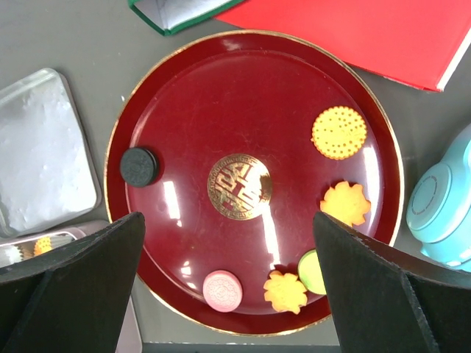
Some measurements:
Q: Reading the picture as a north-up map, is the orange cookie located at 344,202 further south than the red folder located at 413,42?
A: yes
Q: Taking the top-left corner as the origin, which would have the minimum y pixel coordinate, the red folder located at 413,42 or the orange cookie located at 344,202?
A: the red folder
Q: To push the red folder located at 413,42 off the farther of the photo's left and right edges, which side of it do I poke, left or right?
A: right
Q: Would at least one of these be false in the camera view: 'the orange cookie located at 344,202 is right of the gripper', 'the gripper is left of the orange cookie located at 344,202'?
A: no
